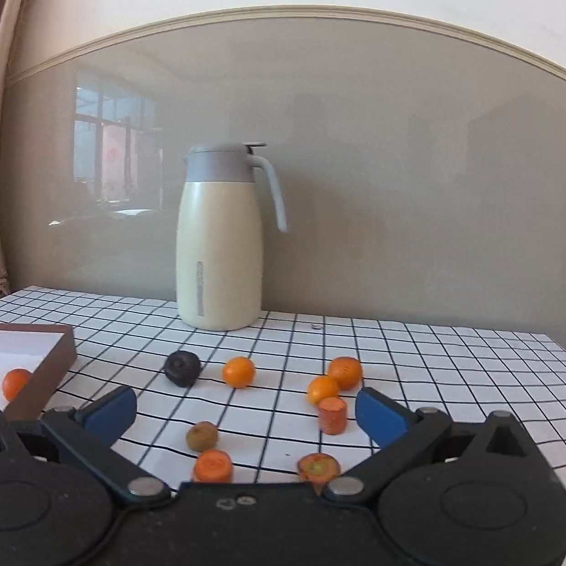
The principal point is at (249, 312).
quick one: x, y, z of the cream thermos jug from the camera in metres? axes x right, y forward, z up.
-0.039, 0.451, 0.118
